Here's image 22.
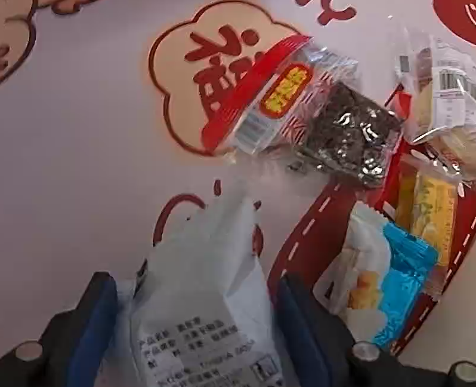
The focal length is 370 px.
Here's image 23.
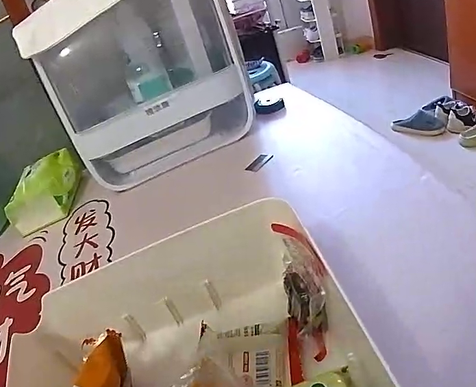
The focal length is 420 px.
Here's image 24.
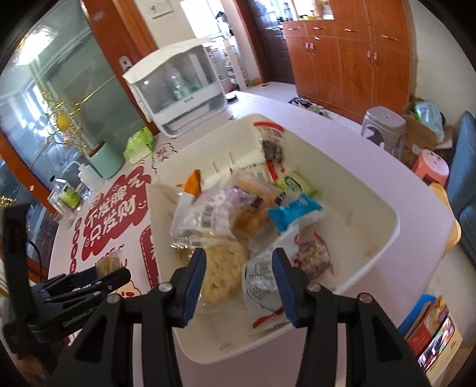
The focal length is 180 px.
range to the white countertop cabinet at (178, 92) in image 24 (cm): 46.6
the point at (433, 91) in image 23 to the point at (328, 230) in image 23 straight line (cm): 220.2
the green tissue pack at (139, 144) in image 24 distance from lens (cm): 52.1
